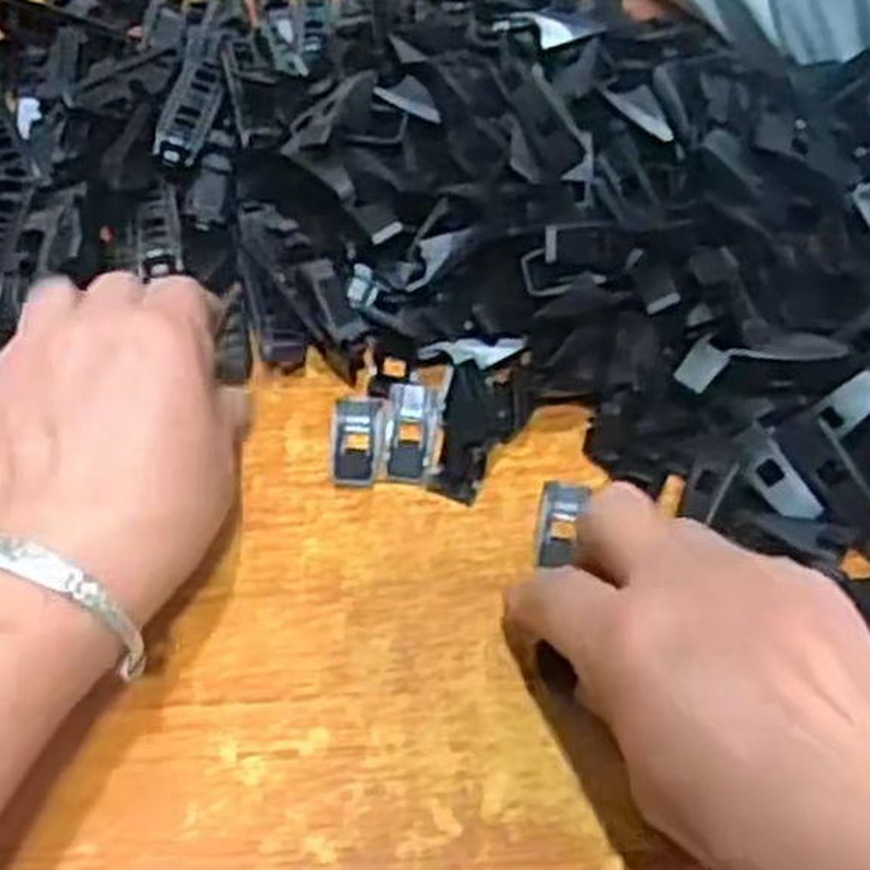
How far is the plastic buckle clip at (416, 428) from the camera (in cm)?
44.4
